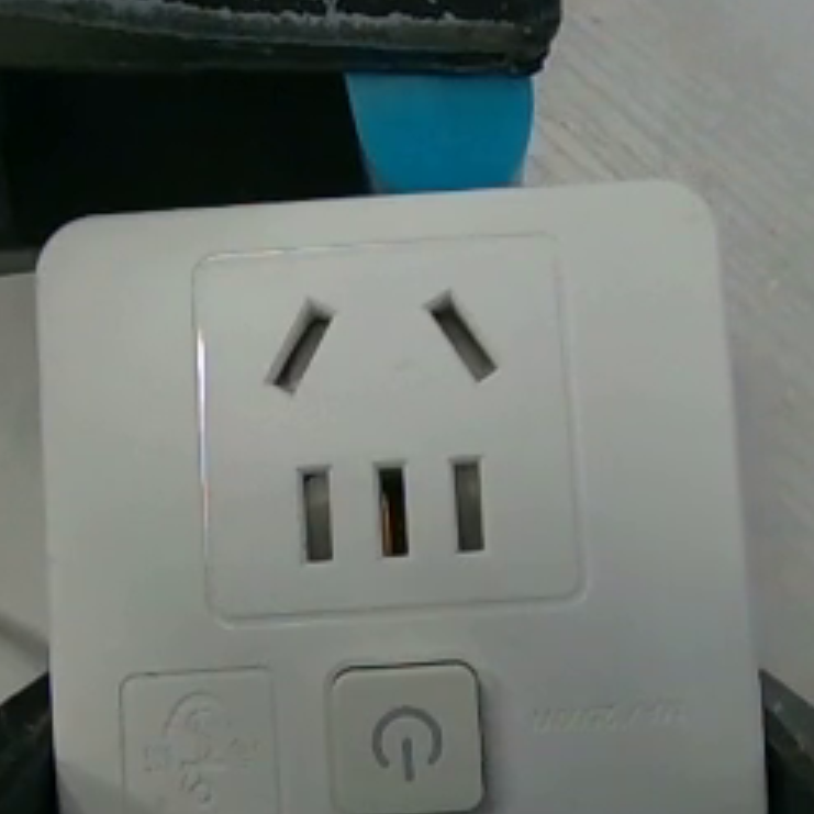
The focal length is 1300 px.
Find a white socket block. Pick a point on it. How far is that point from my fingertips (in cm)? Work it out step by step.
Where the fingertips would meet: pixel (416, 674), depth ≈ 14.9 cm
White socket block: pixel (403, 578), depth ≈ 10.6 cm
Ahead = object depth - fingertip depth = 10.6 - 14.9 = -4.3 cm
Right of the fingertips ≈ -0.1 cm
Down from the fingertips ≈ -1.3 cm
Total distance = √(ahead² + right² + down²) = √((-4.3)² + (-0.1)² + (-1.3)²) = 4.5 cm
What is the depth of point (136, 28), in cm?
9.9
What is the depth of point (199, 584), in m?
0.106
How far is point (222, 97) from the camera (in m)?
0.174
